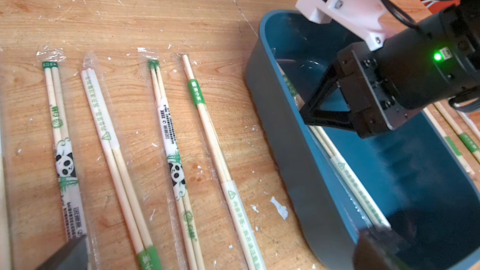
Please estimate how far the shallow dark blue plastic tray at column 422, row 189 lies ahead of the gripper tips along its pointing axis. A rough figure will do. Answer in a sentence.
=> Measured along the approach axis, the fingertips are short of the shallow dark blue plastic tray by 0.14 metres.
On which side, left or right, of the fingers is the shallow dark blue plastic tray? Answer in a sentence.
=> With respect to the fingers, the shallow dark blue plastic tray is located on the right.
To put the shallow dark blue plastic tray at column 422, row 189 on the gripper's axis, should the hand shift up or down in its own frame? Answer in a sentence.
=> To aim directly at the shallow dark blue plastic tray at column 422, row 189, the end effector must shift, in its own frame, down.
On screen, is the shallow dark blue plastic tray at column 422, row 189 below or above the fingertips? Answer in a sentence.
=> The shallow dark blue plastic tray at column 422, row 189 appears above the fingertips in the picture.
